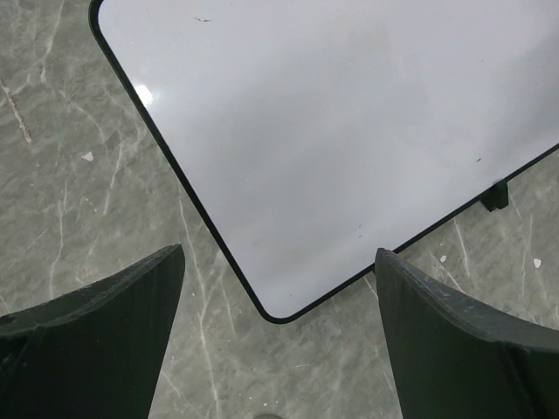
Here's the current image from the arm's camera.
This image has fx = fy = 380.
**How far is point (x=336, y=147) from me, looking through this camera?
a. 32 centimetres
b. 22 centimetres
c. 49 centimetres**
a

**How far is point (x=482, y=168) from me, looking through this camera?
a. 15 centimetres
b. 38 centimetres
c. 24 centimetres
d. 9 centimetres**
b

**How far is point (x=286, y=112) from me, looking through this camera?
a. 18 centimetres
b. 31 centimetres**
b

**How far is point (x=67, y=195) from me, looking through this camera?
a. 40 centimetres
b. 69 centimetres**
a

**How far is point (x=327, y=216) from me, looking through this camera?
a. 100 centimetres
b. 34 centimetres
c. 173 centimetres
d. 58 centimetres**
b

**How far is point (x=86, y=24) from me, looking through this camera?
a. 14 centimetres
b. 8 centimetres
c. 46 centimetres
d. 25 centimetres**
c

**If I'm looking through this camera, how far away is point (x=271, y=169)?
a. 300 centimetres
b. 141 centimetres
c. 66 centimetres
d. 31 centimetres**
d

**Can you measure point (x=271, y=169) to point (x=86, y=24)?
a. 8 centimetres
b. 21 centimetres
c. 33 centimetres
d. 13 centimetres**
c

